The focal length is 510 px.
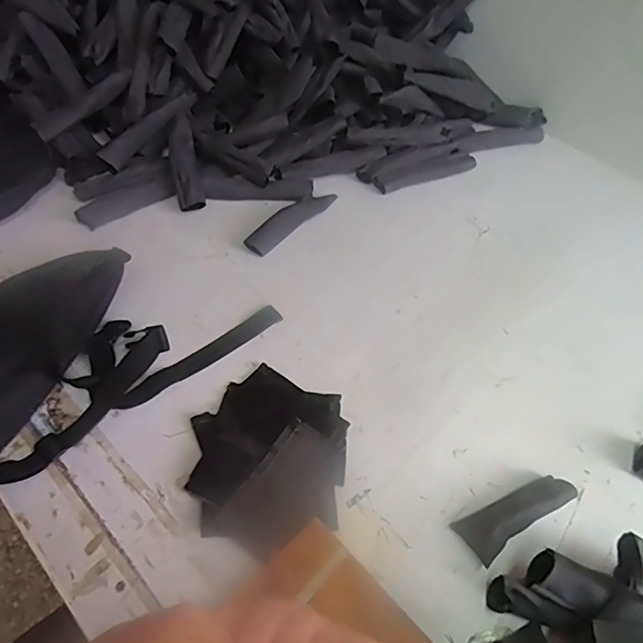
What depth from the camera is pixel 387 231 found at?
26.31 inches

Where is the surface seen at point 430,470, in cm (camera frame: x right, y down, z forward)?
(10.2, 13.9, 47.9)

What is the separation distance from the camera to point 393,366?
1.799 ft

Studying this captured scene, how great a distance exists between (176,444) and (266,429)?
0.087m

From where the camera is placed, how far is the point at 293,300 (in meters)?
0.596

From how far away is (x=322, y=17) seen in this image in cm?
76.2

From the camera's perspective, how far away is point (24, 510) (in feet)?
1.443

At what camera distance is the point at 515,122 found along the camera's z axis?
2.618ft

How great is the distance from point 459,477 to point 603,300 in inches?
12.63

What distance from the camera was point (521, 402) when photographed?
0.527 meters

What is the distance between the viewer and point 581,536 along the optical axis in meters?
0.450

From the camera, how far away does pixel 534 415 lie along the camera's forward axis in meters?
0.519

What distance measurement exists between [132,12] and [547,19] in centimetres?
62.1

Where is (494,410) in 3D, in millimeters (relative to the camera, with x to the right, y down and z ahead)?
(175, 90, 518)

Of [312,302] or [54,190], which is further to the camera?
[54,190]

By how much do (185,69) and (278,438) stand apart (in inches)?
22.12

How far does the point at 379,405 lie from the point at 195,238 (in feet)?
1.006

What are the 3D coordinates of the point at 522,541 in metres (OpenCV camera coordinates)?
(0.173, 0.190, 0.441)

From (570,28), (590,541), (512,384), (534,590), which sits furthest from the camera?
(570,28)

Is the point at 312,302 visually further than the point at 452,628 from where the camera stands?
Yes

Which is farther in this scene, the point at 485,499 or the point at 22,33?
the point at 22,33

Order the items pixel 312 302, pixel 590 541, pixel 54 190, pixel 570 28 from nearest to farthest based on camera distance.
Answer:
pixel 590 541 < pixel 312 302 < pixel 54 190 < pixel 570 28

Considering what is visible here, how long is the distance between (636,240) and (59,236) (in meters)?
0.767
